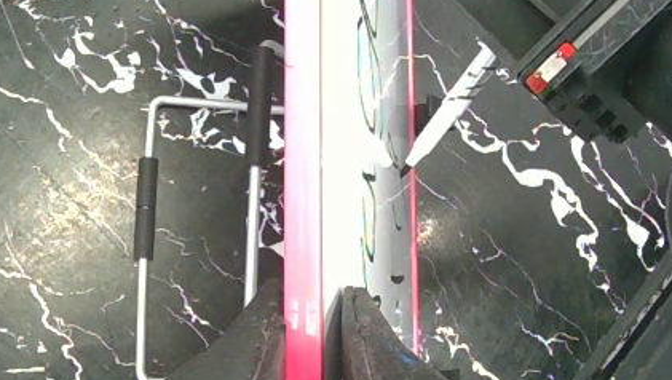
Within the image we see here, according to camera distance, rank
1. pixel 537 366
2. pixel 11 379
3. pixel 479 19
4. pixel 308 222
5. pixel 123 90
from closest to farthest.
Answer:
pixel 308 222, pixel 479 19, pixel 11 379, pixel 123 90, pixel 537 366

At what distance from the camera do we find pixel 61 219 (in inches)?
13.68

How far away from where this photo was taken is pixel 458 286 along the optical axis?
0.413 metres

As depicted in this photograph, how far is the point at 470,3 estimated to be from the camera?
28.6cm

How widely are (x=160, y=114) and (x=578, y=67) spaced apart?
0.224m

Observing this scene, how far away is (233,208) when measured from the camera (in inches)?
14.83

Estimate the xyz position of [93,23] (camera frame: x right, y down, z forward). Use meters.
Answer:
(-0.130, -0.089, 0.368)

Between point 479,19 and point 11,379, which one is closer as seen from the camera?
point 479,19

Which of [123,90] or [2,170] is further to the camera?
[123,90]

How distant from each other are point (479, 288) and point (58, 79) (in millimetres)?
266

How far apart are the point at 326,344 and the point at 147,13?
0.307m

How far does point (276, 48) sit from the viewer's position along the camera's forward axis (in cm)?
39.6

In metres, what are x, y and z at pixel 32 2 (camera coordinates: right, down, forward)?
(-0.159, -0.098, 0.360)

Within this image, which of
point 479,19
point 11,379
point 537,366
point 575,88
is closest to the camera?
point 575,88

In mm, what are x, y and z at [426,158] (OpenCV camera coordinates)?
(55, -18, 419)

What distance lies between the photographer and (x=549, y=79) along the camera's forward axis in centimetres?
23.9

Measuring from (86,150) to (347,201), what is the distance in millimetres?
253

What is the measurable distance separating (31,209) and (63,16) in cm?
10.4

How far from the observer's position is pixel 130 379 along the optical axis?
0.345 m

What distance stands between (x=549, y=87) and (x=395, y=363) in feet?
0.562

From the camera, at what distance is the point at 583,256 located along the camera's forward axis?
44.4 centimetres

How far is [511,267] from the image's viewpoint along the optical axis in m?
0.426
